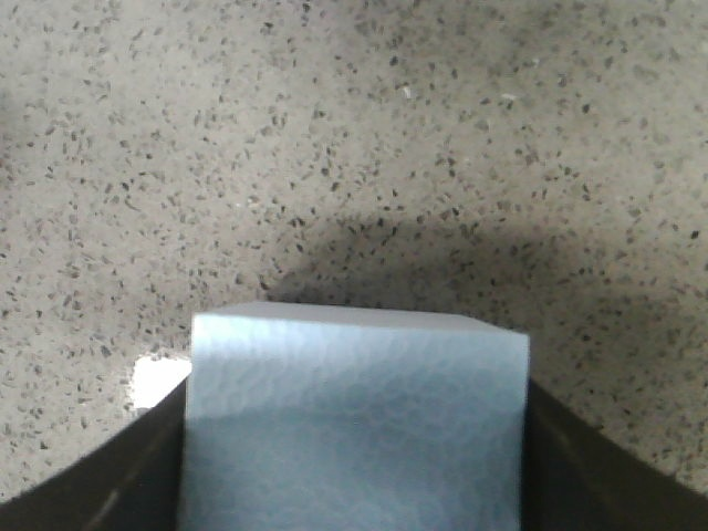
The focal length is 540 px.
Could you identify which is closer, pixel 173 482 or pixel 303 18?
pixel 173 482

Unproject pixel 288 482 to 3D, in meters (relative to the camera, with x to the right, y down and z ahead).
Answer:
(-0.011, 0.039, 0.093)

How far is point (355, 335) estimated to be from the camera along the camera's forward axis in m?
0.094

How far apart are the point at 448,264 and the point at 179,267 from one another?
3.09 inches

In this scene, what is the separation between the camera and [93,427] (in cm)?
16.3

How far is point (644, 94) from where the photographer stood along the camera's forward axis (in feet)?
0.501

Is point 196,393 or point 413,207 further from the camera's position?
point 413,207

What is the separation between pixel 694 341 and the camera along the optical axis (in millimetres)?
153

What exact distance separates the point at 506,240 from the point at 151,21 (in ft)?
0.396

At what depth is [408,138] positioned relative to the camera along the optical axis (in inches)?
6.16

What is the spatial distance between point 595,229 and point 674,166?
2.7cm

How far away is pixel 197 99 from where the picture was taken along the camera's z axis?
0.524ft

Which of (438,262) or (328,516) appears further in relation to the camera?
(438,262)

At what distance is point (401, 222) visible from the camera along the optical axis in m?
0.157

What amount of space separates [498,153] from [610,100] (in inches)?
1.32

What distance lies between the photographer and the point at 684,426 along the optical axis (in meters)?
0.153

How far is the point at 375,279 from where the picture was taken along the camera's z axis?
15.7 cm

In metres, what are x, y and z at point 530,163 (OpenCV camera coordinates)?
(0.051, -0.025, 0.155)

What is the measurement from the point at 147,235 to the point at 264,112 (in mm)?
50

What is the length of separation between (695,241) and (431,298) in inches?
2.91

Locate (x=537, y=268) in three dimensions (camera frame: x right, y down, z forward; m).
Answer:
(0.053, 0.004, 0.155)
